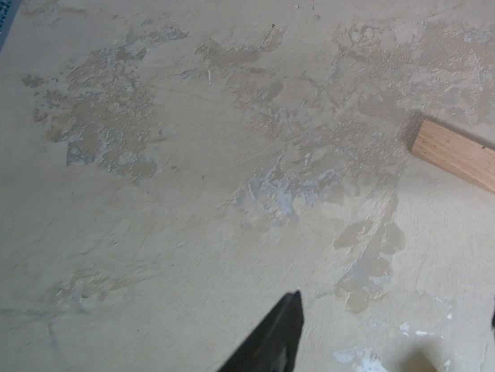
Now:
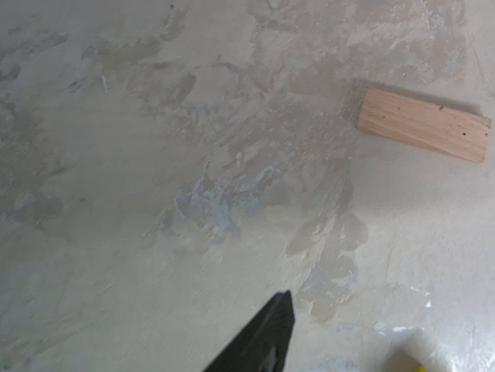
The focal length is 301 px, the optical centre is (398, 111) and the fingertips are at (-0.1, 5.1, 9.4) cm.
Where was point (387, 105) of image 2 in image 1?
[439, 136]
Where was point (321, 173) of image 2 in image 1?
[373, 183]
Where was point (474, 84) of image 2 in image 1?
out of view
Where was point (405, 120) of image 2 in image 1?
[452, 151]
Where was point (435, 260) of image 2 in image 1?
[460, 278]
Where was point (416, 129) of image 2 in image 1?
[460, 161]
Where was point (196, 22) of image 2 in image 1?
[290, 41]
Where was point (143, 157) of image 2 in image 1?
[229, 142]
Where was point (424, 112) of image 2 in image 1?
[469, 148]
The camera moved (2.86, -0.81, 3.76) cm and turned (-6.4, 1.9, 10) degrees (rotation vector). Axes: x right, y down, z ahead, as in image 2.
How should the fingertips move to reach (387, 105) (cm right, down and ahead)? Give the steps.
In image 1: (439, 136)
Lens distortion: small
With the camera's turn undone = (439, 136) rotated by (6.4, -1.9, -10) degrees = (430, 96)
Parallax in x = 430 - 387 = 43 px
Pixels from centre = 430 - 398 = 32 px
Depth = (focal length × move right - pixels from centre × move ahead) / parallax = (301 × 2.86 - 32 × 3.76) / 43 = (860.86 - 120.32) / 43 = 740.54 / 43 = 17.2 cm
Right of the camera = (x - centre x) × depth / focal length = (387 - 398) × 17.2 / 301 = -0.6 cm
Down from the camera = (y - centre y) × depth / focal length = (105 - 111) × 17.2 / 301 = -0.3 cm
From the fingertips = (right, down, depth) - fingertips = (-0.6, -0.3, 17.2) - (-0.1, 5.1, 9.4) = (-0.5, -5.4, 7.8) cm
Is that point where the fingertips would close? no
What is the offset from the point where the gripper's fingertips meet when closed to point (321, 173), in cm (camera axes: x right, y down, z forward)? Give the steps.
In image 1: (373, 183)
Lens distortion: small
With the camera's turn undone = (373, 183) rotated by (6.4, -1.9, -10) degrees = (373, 153)
Parallax in x = 373 - 321 = 52 px
Pixels from centre = 373 - 398 = -25 px
Depth = (focal length × move right - pixels from centre × move ahead) / parallax = (301 × 2.86 - (-25) × 3.76) / 52 = (860.86 - (-94)) / 52 = 954.86 / 52 = 18.4 cm
Right of the camera ≈ -4.7 cm
Down from the camera ≈ 3.5 cm
From the fingertips = (right, down, depth) - fingertips = (-4.7, 3.5, 18.4) - (-0.1, 5.1, 9.4) = (-4.6, -1.6, 9.0) cm
Is that point where the fingertips would close? no
